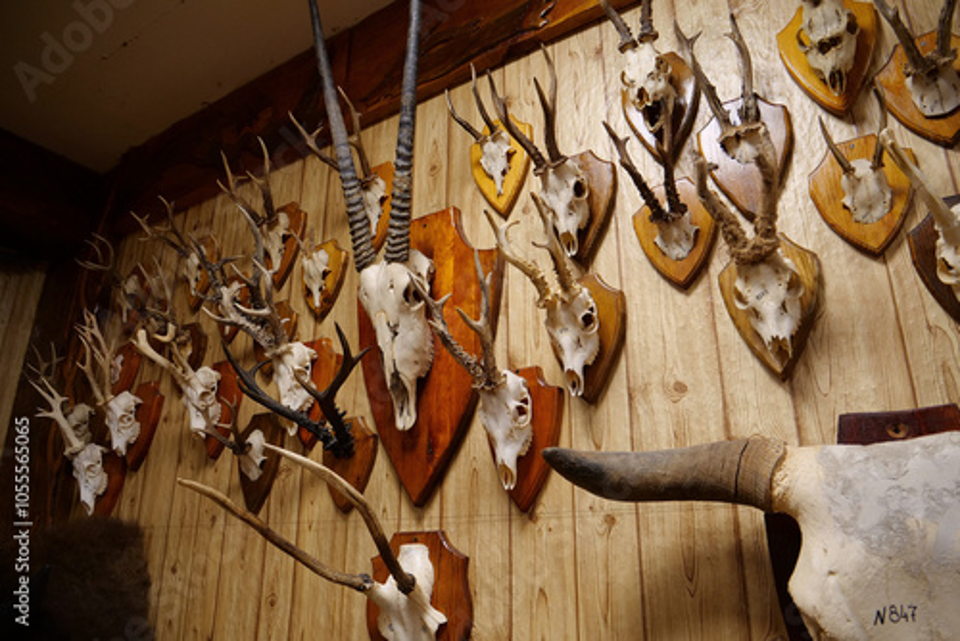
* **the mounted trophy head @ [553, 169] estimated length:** 0.39 m
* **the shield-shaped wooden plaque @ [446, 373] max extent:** 0.58 m
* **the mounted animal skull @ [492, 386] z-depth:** 1.51 m
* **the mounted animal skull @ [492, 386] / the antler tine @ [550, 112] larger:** The mounted animal skull
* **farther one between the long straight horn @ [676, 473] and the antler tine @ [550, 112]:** The antler tine
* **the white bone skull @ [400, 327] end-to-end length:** 0.33 m
